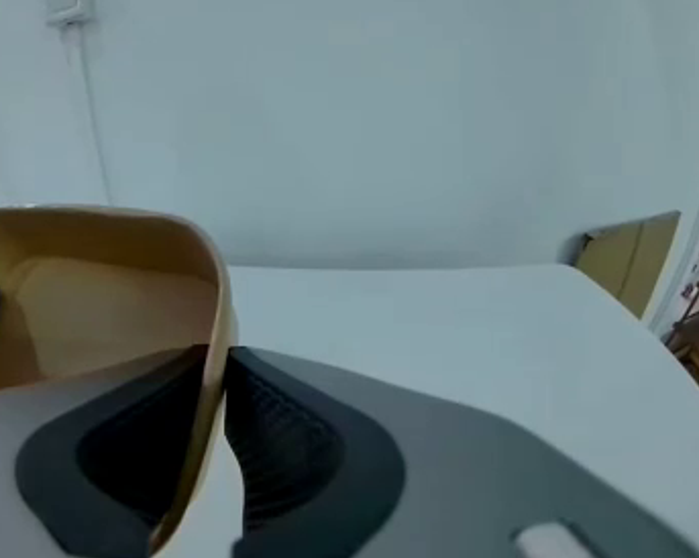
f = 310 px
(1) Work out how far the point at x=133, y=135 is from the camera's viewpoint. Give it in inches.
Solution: Along the camera's viewing axis, the point at x=133, y=135 is 15.4 in out.
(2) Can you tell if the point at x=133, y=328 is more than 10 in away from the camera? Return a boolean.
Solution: False
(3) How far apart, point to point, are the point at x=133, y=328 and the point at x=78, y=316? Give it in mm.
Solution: The estimated distance from the point at x=78, y=316 to the point at x=133, y=328 is 34 mm.
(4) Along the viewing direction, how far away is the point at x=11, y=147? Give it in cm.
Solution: The range from the camera to the point at x=11, y=147 is 31.7 cm.
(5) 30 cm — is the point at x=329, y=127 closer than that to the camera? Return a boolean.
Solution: False
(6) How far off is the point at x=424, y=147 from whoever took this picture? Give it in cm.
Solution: Looking through the camera, the point at x=424, y=147 is about 53.0 cm away.
